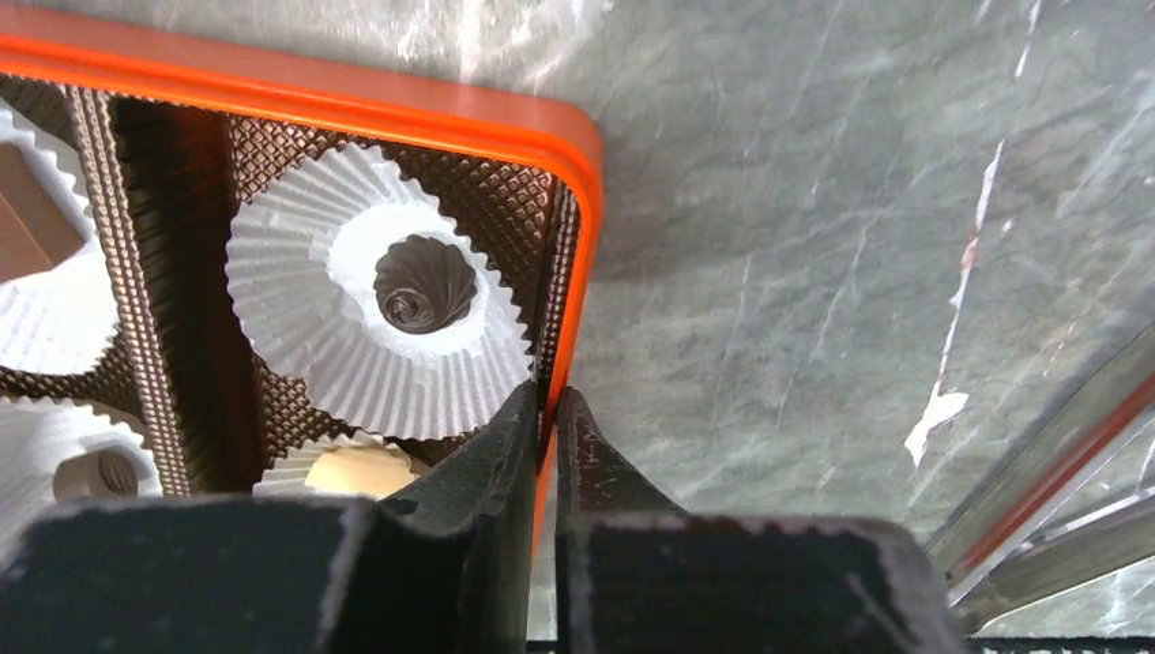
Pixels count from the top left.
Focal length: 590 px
[INFO] the chocolate @ (426,278) est. width (centimeters): 2.7
